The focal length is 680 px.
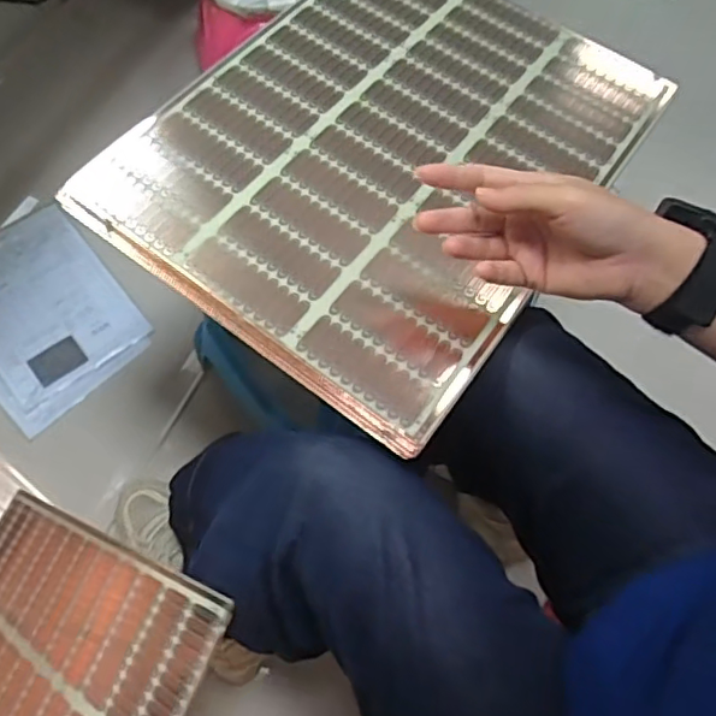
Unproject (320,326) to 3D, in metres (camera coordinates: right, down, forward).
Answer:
(-0.028, -0.024, 0.503)

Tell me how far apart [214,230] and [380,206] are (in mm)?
138

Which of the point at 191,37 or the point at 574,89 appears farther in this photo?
the point at 191,37

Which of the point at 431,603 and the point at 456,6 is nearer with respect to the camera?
the point at 431,603

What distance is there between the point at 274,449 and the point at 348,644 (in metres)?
0.142

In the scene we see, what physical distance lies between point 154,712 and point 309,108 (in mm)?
494

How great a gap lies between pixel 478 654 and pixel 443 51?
516 mm

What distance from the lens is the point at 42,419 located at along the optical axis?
909 millimetres

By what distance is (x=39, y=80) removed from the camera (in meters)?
1.402

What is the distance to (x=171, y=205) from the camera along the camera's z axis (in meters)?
0.530

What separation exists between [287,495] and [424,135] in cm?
32.8

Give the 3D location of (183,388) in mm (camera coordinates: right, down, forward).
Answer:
(-262, 43, 1009)

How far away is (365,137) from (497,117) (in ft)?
0.412

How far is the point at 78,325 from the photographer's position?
3.219ft

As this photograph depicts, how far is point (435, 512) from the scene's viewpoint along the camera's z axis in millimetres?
488

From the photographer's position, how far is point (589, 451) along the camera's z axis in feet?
1.723

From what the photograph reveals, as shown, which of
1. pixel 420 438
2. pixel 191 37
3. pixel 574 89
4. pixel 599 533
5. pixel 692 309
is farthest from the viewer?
pixel 191 37

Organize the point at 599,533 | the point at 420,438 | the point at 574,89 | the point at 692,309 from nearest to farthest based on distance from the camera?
the point at 692,309
the point at 420,438
the point at 599,533
the point at 574,89

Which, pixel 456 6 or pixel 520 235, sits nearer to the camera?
pixel 520 235

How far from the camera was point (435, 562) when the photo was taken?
472 mm

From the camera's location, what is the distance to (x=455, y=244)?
1.429 feet

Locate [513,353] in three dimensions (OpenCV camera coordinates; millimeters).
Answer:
(115, -5, 521)

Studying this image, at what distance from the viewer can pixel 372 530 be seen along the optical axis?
45.9 centimetres
